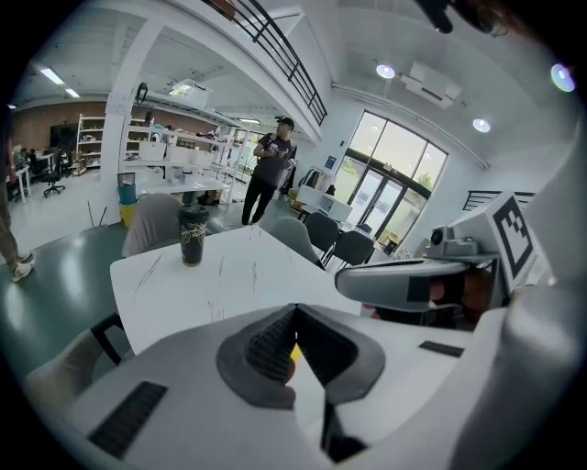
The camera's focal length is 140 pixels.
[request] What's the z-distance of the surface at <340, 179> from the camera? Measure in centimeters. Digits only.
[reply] 468
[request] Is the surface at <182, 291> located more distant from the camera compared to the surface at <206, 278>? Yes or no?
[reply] No.
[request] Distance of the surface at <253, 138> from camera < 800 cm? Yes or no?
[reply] Yes.
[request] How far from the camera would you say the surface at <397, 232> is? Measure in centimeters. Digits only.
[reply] 442
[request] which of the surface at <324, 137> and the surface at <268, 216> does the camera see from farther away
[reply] surface at <324, 137>
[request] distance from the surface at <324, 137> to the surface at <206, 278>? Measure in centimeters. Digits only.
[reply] 555
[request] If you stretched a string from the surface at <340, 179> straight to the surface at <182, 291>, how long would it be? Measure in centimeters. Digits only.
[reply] 528
